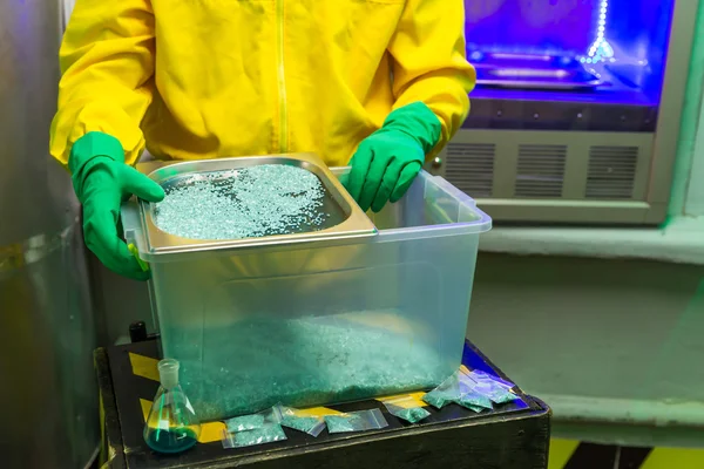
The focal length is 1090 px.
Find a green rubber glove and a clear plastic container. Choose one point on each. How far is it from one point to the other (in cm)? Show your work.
Green rubber glove: at (107, 198), depth ≈ 131.7 cm
Clear plastic container: at (320, 310), depth ≈ 129.0 cm
Offset across the image ≈ 29.0 cm
Depth offset = 131.7 − 129.0 = 2.7 cm
Distance = √(offset across the image² + depth offset²) = √(29.0² + 2.7²) = 29.1 cm
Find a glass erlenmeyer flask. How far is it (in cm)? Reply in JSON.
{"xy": [170, 414], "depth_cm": 125.1}
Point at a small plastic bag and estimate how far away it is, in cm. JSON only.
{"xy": [254, 436], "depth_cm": 128.1}
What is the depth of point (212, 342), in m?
1.26
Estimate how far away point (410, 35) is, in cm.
156.9
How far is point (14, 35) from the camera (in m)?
1.72
